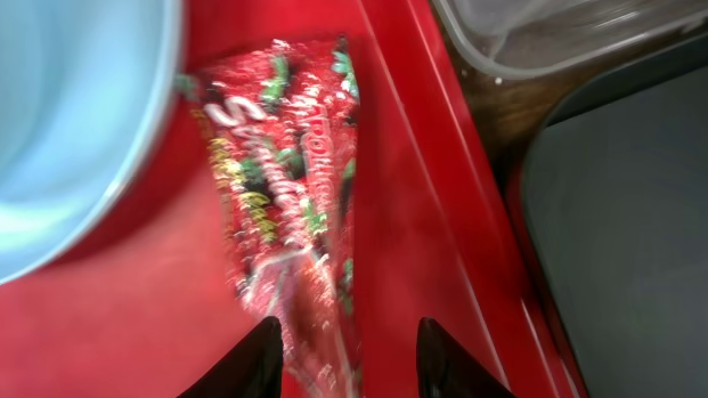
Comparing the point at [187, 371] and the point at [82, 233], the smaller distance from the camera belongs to the point at [82, 233].
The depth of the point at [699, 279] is 4.6 inches.
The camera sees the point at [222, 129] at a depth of 4.4 inches.
